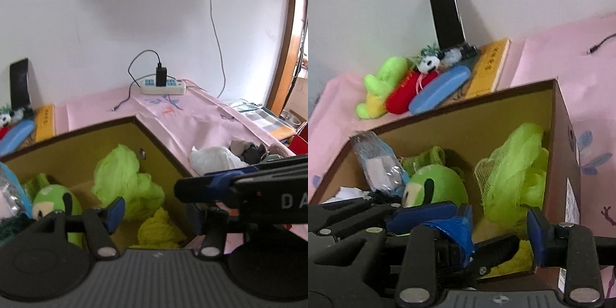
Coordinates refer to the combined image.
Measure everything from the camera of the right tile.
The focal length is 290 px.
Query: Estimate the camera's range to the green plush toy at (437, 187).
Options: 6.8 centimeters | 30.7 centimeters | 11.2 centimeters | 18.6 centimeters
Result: 30.7 centimeters
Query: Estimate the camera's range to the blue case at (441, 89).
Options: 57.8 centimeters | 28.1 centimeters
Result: 57.8 centimeters
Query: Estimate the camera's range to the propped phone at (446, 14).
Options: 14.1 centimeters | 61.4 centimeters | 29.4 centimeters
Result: 61.4 centimeters
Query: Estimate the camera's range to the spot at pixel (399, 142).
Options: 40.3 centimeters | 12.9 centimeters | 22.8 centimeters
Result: 40.3 centimeters
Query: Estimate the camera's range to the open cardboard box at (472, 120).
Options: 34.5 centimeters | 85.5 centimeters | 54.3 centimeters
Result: 34.5 centimeters
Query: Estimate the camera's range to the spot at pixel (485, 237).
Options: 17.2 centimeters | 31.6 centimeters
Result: 31.6 centimeters
